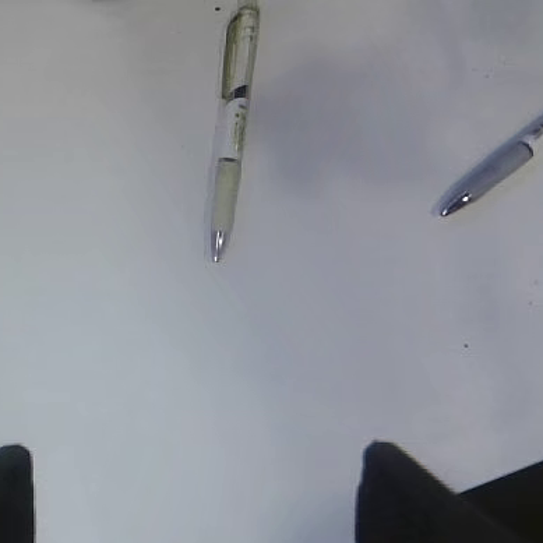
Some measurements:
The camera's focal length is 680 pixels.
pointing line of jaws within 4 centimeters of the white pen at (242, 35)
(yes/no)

No

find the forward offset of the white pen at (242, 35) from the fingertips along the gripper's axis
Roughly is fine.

29 centimeters

